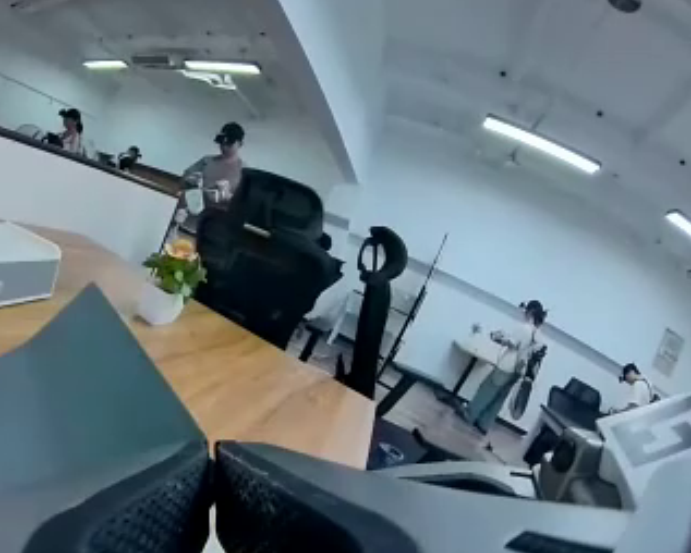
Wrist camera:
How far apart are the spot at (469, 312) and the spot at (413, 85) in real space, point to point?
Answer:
2.94 m
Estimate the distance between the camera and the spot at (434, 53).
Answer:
3.43 m
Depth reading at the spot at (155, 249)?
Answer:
1.24 m
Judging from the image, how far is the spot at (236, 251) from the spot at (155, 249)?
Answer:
0.47 m
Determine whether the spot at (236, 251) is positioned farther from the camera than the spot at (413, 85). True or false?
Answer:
False
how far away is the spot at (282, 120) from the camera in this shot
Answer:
4.73 m
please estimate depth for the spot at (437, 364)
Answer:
4.72 m
